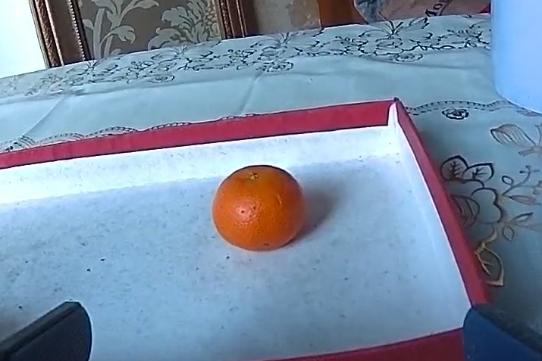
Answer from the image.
The true width of the orange seen at x=257, y=200 is 0.043 meters.
The distance from the orange seen at x=257, y=200 to the tray seen at x=207, y=327 is 0.061 meters.
